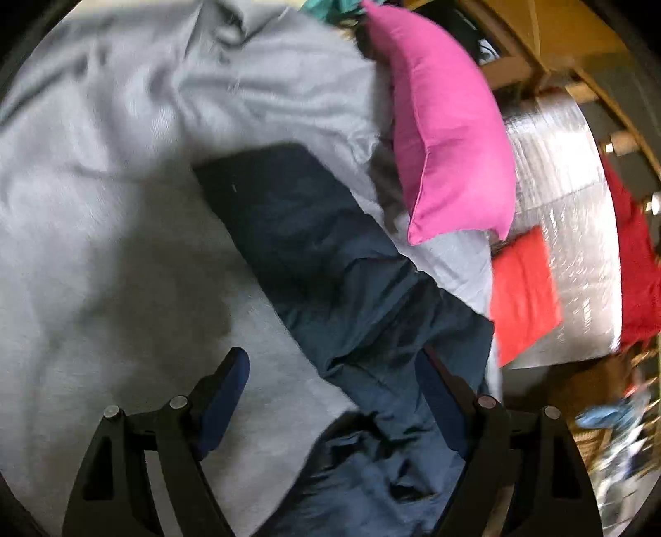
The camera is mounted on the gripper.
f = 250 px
Give me the depth of the jacket seen at <330, 256>.

It's about 0.152 m away.

Determine the distance from the jacket seen at <330, 256> to the surface at <157, 272>.

0.098 m

Does the surface at <215, 402> lie farther from the camera than the surface at <417, 204>?

No

Tell me the distance from the viewpoint to the surface at <255, 357>.

Depth: 0.131 m.

depth of the surface at <241, 192>

Approximately 0.132 m.

Need depth of the surface at <332, 307> from the camera.

0.145 m, roughly.

Estimate the distance between the camera and the surface at <157, 272>.

It's 0.103 m away.

Estimate how far from the lens the surface at <329, 200> is.

Maybe 0.165 m.

